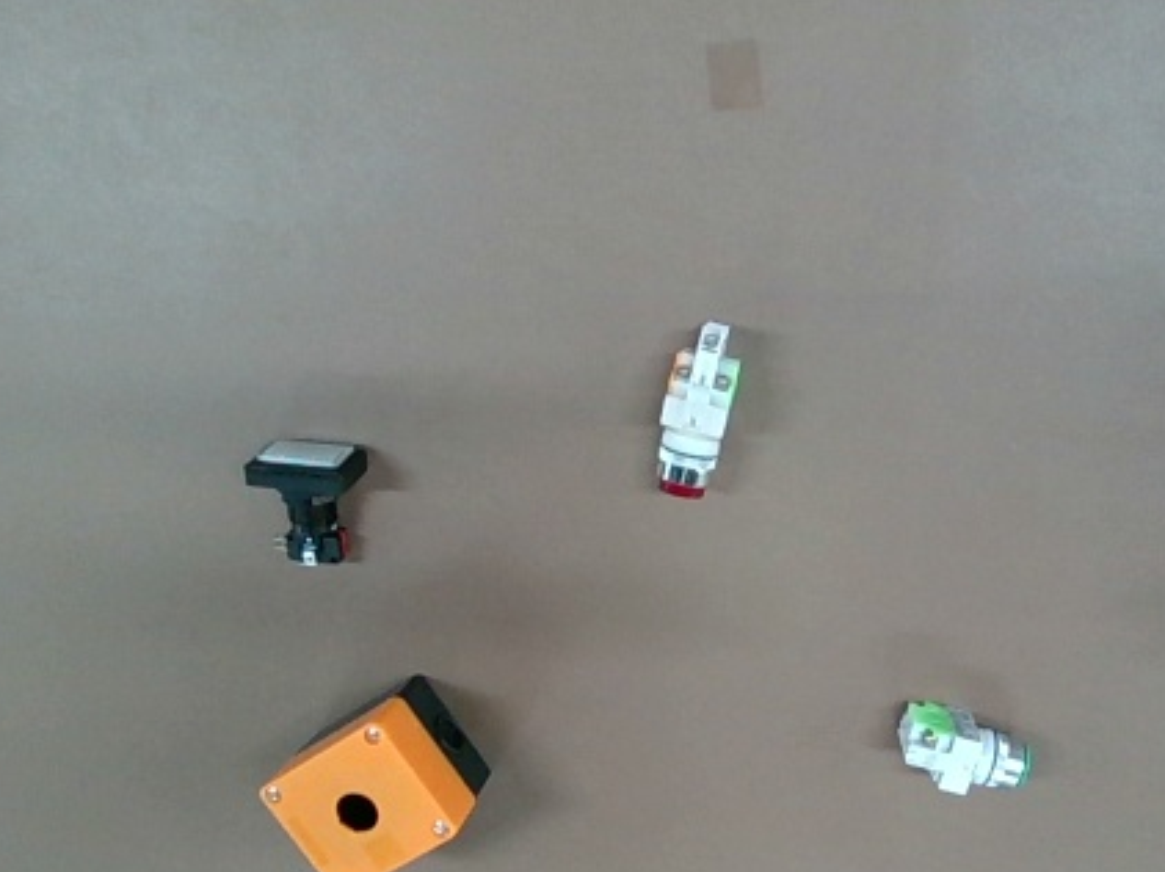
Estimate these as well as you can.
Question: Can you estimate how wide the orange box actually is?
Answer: 9.6 centimetres

